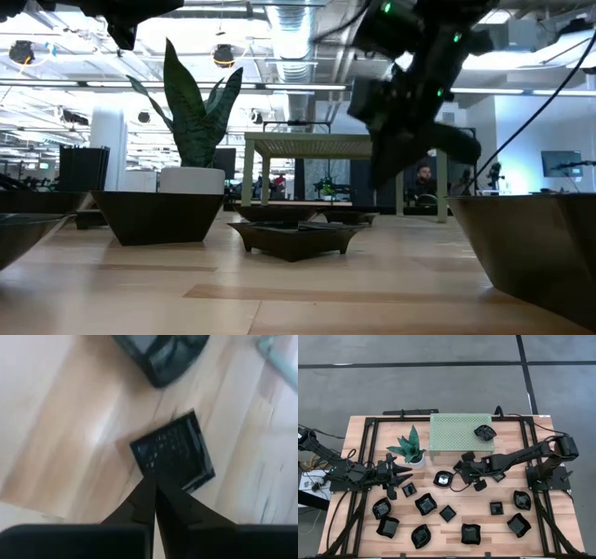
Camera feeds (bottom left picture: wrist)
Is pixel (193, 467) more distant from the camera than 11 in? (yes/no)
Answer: no
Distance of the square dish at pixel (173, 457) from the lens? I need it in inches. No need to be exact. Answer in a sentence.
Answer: The camera is separated from the square dish at pixel (173, 457) by 7 in.
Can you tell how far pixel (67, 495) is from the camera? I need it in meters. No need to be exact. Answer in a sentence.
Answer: Pixel (67, 495) has a depth from the camera of 0.14 m.
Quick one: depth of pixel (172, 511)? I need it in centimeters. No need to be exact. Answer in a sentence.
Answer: In camera coordinates, pixel (172, 511) has a depth of 7 cm.
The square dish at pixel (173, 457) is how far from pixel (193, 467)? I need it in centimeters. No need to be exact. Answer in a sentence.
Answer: Taking depth into account, pixel (193, 467) and the square dish at pixel (173, 457) are 2 cm apart.
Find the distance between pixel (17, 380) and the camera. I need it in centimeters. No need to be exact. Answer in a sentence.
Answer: From the lens, pixel (17, 380) is about 12 cm away.
